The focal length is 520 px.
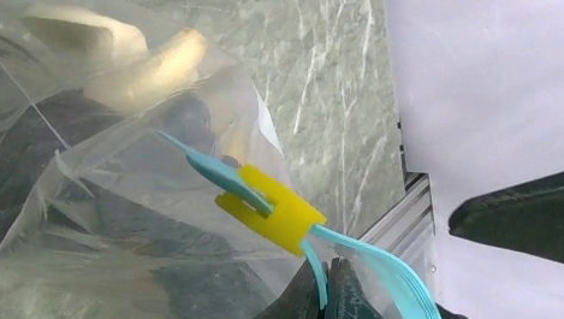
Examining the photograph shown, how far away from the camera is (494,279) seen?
67.3cm

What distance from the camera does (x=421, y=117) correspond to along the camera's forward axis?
65.8 centimetres

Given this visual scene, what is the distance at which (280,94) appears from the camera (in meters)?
0.445

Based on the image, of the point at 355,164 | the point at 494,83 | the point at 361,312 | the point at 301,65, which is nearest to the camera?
the point at 361,312

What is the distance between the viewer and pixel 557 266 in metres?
0.610

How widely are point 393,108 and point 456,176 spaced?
136 mm

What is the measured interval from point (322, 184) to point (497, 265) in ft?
1.062

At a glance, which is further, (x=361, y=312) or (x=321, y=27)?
(x=321, y=27)

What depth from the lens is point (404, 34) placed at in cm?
63.0

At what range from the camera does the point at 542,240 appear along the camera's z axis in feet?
0.553

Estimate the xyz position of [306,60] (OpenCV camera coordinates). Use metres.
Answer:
(0.023, -0.087, 0.471)

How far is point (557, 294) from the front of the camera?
622mm

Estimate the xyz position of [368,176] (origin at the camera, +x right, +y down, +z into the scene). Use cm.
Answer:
(9.6, 1.9, 56.2)

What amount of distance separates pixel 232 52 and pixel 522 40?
337 mm

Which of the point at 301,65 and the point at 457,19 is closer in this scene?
the point at 301,65

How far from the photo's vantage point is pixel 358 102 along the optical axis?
1.777ft

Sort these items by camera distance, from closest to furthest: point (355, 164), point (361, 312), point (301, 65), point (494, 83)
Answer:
1. point (361, 312)
2. point (301, 65)
3. point (355, 164)
4. point (494, 83)

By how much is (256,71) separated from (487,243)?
28.5 centimetres

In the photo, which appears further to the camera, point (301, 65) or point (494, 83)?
point (494, 83)

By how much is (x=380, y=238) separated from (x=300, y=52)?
0.797ft

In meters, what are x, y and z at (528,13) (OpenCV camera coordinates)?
(0.263, -0.156, 0.536)

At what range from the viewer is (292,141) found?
45.8 centimetres

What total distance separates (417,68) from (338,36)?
17.1 cm
